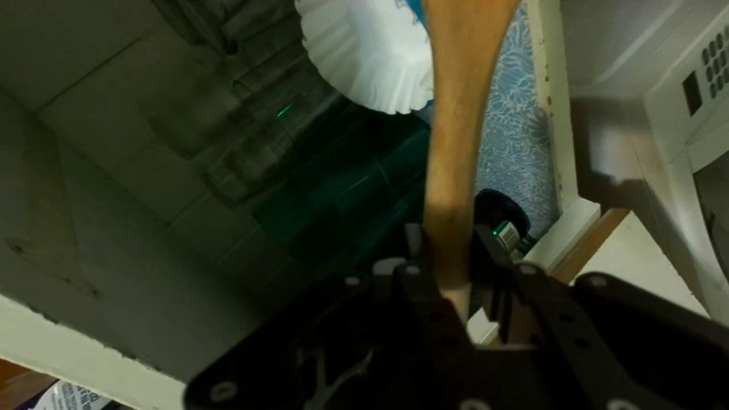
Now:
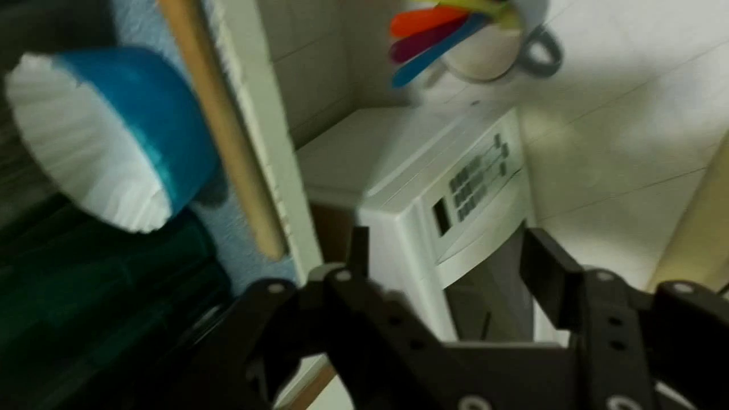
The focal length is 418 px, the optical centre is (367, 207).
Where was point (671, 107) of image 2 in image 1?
out of view
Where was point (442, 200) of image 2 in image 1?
[693, 75]
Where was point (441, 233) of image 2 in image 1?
[691, 112]
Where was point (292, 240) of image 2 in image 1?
[553, 119]
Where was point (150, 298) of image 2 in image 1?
[396, 196]
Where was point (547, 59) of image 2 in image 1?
out of view
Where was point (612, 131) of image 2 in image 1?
out of view
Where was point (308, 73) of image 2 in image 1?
out of view
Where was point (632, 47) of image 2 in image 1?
out of view
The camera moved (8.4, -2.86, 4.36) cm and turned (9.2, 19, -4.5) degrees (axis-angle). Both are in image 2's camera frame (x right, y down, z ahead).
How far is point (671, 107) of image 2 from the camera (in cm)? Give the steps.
Same point in image 1: out of view, so can't triangulate
Estimated depth ≈ 41.8 cm
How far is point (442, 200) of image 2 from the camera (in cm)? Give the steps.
Same point in image 1: (693, 75)
Lens distortion: small
Corrected for the turn = (693, 75) rotated by (-9.2, -19, 4.5) degrees = (510, 178)
Disparity in x = 510 - 442 = 68 px
Pixels from centre = 510 - 367 = 143 px
Depth = (focal length × move right - pixels from centre × move ahead) / disparity = (418 × 8.4 - 143 × 4.36) / 68 = (3511.2 - 623.48) / 68 = 2887.72 / 68 = 42.5 cm
